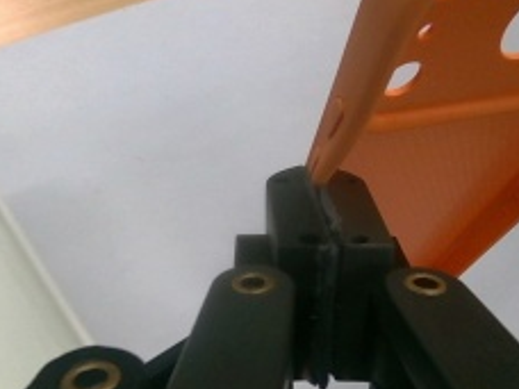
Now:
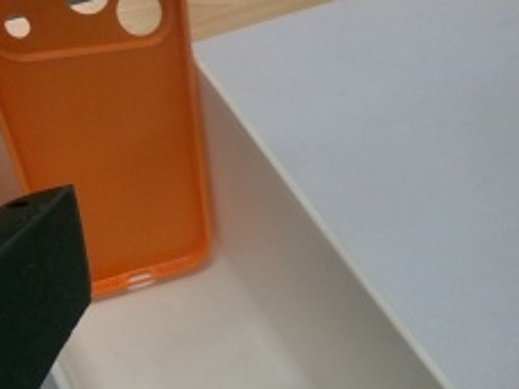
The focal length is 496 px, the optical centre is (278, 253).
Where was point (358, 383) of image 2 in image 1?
out of view
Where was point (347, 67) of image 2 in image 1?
[174, 68]
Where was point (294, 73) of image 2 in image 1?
[117, 77]
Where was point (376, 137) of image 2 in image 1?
[198, 144]
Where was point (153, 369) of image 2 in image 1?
out of view
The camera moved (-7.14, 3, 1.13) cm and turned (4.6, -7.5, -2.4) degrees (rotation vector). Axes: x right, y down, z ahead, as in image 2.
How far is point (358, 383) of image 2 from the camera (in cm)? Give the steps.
In image 1: out of view, so can't triangulate
Depth ≈ 19.0 cm
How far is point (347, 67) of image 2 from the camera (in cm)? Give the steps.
In image 1: (174, 68)
Lens distortion: small
Without the rotation = (174, 68) rotated by (-4.6, 7.5, 2.4) degrees = (249, 112)
Parallax in x = 249 - 347 = -98 px
Pixels from centre = 249 - 278 = -29 px
Depth = (focal length × move right - pixels from centre × move ahead) / parallax = (496 × (-7.14) - (-29) × 1.13) / (-98) = (-3541.44 - (-32.77)) / (-98) = -3508.67 / (-98) = 35.8 cm
